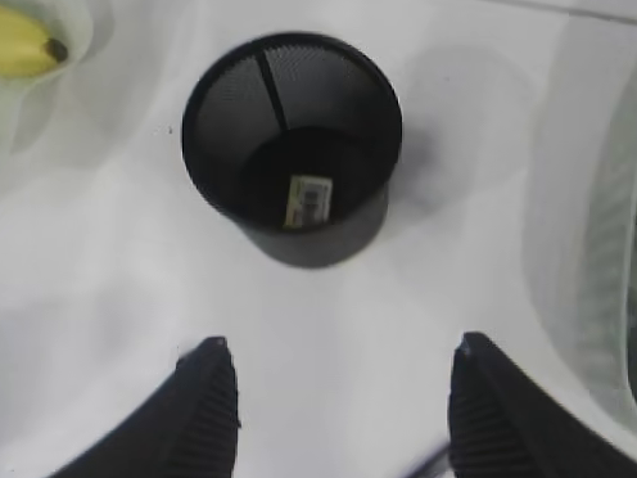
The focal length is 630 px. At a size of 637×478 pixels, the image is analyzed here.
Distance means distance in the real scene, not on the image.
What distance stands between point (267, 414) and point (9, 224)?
0.171 meters

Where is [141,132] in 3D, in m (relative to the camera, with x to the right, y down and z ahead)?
(-0.097, -0.058, 0.350)

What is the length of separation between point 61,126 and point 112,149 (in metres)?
0.033

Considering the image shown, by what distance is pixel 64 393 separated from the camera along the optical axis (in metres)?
0.326

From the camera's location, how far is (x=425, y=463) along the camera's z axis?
11.94 inches

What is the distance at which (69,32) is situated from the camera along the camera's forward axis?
0.326 m

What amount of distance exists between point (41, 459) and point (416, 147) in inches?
9.66

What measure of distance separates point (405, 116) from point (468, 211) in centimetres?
6.2

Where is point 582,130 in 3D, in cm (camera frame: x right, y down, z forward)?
(14.0, -5.8, 32.9)

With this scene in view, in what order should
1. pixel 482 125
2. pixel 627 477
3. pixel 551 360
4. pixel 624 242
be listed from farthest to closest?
pixel 482 125 > pixel 551 360 > pixel 624 242 > pixel 627 477

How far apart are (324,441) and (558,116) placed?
20.8 centimetres

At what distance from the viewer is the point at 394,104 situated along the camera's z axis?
0.230 meters

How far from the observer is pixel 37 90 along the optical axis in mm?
359

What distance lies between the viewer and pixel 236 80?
0.827ft

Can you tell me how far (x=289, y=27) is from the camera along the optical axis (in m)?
0.356

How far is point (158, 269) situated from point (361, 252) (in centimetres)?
10.6

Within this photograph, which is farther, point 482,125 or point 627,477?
point 482,125

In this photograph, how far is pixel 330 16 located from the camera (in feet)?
1.164

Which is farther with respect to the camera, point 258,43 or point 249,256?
point 249,256

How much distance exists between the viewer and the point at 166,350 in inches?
12.82

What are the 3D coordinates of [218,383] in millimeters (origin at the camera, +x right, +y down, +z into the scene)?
(-16, 23, 103)

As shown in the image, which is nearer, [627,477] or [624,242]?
[627,477]

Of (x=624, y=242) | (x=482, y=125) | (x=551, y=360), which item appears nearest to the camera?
(x=624, y=242)
